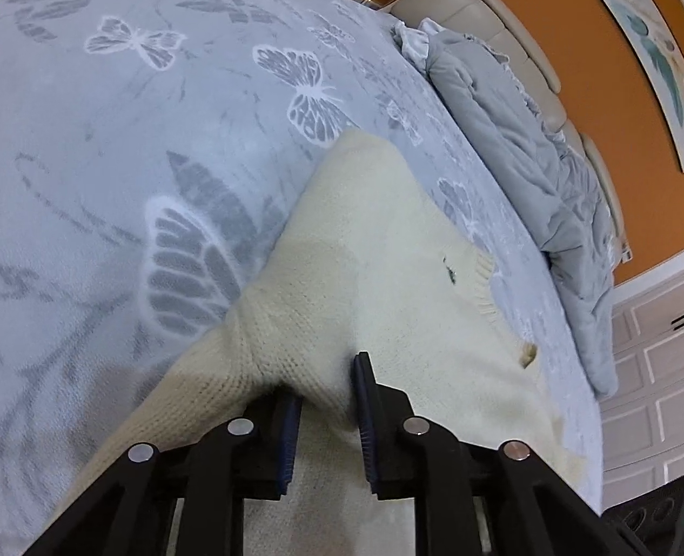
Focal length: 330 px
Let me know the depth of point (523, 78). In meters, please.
about 1.154 m
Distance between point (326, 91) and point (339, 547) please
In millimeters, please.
about 310 mm
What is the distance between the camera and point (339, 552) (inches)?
about 3.9 in
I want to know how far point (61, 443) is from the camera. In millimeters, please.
about 59 mm
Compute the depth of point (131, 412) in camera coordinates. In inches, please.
about 3.1 in
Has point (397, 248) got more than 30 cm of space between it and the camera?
no
